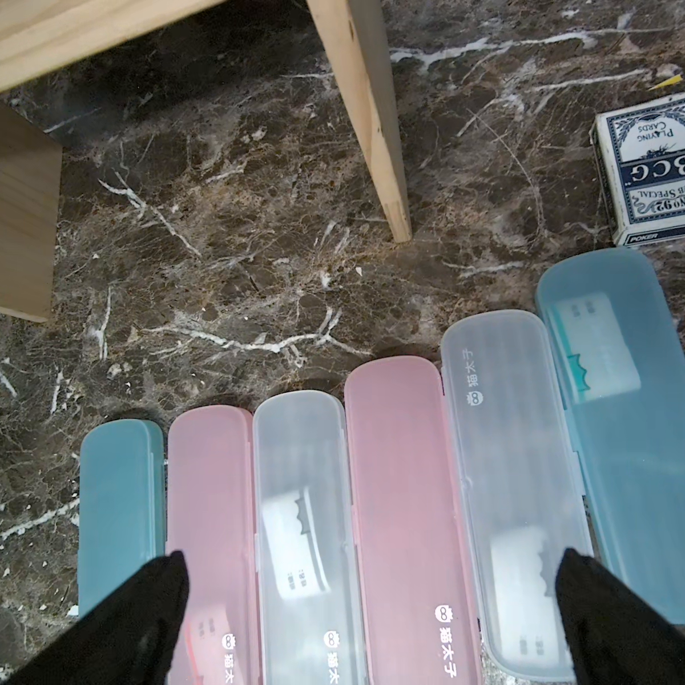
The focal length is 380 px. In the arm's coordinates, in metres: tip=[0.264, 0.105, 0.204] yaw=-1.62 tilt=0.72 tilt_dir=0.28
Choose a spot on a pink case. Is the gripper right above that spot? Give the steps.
Pink case: pixel (408, 522)
Spot straight below the gripper: (441, 489)
Error right in the image ≈ -0.023 m
Error up in the image ≈ -0.021 m
Image right, in the arm's axes = (cos(yaw), sin(yaw)) = (cos(-1.62), sin(-1.62)) = (-0.049, -0.999)
Image up, in the arm's axes = (-sin(yaw), cos(yaw)) = (0.999, -0.049)
Move = error right × image right + error up × image up = -0.023 × (-0.049, -0.999) + (-0.021) × (0.999, -0.049) = (-0.020, 0.024) m
Target = tip + move = (0.264, 0.105) + (-0.020, 0.024) = (0.244, 0.129) m
Distance to move = √((-0.020)² + 0.024²) = 0.031 m
Lined up (within 0.02 m)? 0.031 ≥ 0.02, so no
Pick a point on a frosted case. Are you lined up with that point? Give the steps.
Frosted case: pixel (518, 462)
Spot straight below the gripper: (441, 489)
Error right in the image ≈ 0.052 m
Error up in the image ≈ 0.018 m
Image right, in the arm's axes = (cos(yaw), sin(yaw)) = (cos(-1.62), sin(-1.62)) = (-0.049, -0.999)
Image up, in the arm's axes = (-sin(yaw), cos(yaw)) = (0.999, -0.049)
Move = error right × image right + error up × image up = 0.052 × (-0.049, -0.999) + 0.018 × (0.999, -0.049) = (0.015, -0.053) m
Target = tip + move = (0.264, 0.105) + (0.015, -0.053) = (0.279, 0.052) m
Distance to move = √(0.015² + (-0.053)²) = 0.055 m
Lined up (within 0.02 m)? 0.055 ≥ 0.02, so no
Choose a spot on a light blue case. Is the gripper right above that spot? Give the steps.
Light blue case: pixel (667, 524)
Spot straight below the gripper: (441, 489)
Error right in the image ≈ 0.134 m
Error up in the image ≈ -0.014 m
Image right, in the arm's axes = (cos(yaw), sin(yaw)) = (cos(-1.62), sin(-1.62)) = (-0.049, -0.999)
Image up, in the arm's axes = (-sin(yaw), cos(yaw)) = (0.999, -0.049)
Move = error right × image right + error up × image up = 0.134 × (-0.049, -0.999) + (-0.014) × (0.999, -0.049) = (-0.021, -0.133) m
Target = tip + move = (0.264, 0.105) + (-0.021, -0.133) = (0.243, -0.028) m
Distance to move = √((-0.021)² + (-0.133)²) = 0.135 m
Lined up (within 0.02 m)? 0.135 ≥ 0.02, so no
